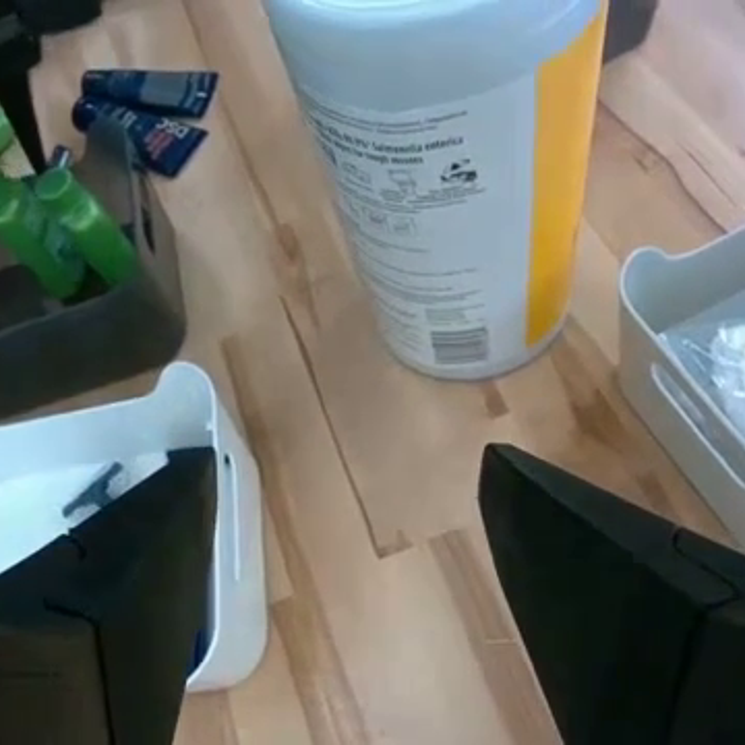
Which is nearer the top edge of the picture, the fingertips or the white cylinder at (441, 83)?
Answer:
the white cylinder at (441, 83)
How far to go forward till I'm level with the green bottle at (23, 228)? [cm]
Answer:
approx. 30.2 cm
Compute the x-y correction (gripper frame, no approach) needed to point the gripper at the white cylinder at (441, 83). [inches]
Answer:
1.1 in right / 2.5 in up
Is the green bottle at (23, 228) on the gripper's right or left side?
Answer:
left
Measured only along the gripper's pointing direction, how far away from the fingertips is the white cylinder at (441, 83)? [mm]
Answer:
approx. 108 mm
